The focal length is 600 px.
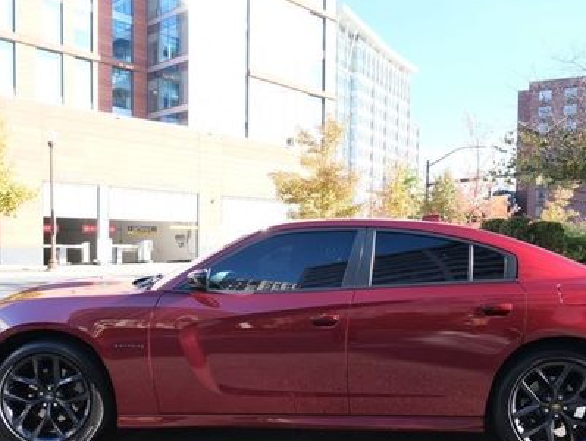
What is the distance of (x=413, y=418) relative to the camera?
3.69 metres

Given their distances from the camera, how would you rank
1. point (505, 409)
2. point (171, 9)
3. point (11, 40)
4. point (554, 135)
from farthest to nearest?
point (171, 9) > point (11, 40) > point (554, 135) > point (505, 409)

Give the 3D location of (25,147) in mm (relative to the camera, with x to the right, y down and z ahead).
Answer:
(-13021, -3491, 29941)

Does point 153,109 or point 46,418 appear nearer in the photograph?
point 46,418

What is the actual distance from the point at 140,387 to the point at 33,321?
824mm

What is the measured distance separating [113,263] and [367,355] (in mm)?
30657

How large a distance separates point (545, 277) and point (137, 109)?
4357cm

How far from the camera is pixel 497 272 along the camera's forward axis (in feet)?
12.4

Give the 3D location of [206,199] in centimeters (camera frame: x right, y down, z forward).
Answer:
(-544, -129, 3814)

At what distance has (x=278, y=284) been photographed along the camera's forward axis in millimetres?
3840

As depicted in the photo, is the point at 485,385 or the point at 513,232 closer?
the point at 485,385

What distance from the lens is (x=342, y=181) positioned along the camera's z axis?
24.9 metres

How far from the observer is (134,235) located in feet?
114

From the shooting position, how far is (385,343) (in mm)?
3645

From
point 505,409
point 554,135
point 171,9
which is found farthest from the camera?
point 171,9

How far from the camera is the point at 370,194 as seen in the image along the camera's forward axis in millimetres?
33075

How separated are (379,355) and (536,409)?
1.05 metres

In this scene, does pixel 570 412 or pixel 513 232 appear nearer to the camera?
pixel 570 412

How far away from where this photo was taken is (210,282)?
385cm

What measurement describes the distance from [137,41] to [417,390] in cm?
4503

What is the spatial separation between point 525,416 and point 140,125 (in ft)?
109

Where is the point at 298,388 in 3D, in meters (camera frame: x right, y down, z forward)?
(0.04, 1.05, 3.69)

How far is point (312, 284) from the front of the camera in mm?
3811
